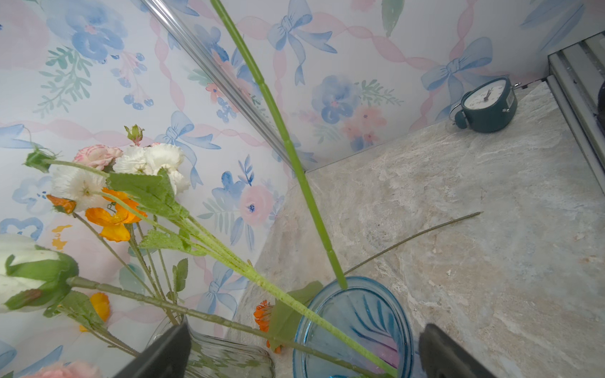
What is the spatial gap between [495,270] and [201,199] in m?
0.65

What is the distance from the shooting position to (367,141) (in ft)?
2.54

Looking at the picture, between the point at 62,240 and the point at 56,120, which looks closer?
the point at 62,240

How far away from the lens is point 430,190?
1.562 feet

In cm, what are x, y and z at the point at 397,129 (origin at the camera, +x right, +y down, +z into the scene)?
(28.0, -16.4, 71.2)

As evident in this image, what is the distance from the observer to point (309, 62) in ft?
2.16

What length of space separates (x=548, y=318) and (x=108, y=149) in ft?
2.19

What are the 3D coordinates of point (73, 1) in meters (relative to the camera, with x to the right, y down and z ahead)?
(-0.507, -0.390, 0.552)

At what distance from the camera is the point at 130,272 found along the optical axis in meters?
0.53

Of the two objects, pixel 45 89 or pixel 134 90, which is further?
pixel 134 90

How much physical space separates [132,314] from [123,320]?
0.69 inches

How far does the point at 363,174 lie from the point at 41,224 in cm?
68.6

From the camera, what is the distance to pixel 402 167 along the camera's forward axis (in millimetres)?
569

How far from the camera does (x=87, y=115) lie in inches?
20.84

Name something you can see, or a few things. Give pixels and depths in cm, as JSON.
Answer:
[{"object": "alarm clock", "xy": [486, 105], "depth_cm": 45.4}, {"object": "blue vase", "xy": [356, 314], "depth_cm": 21.2}]

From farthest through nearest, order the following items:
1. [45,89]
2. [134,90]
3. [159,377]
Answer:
[134,90], [45,89], [159,377]

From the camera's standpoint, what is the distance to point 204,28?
687mm

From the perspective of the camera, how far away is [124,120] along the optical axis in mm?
578
